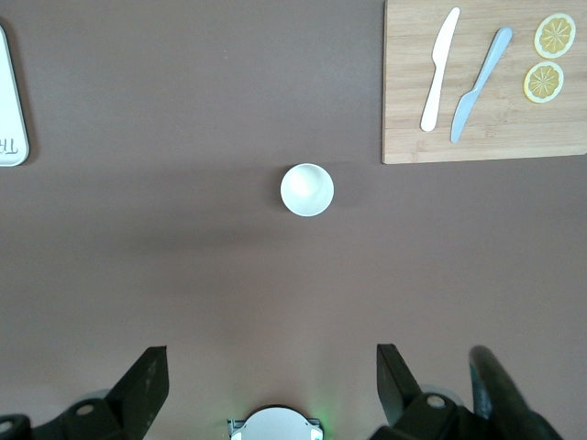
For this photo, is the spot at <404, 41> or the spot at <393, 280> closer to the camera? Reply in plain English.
The spot at <404, 41>, it seems.
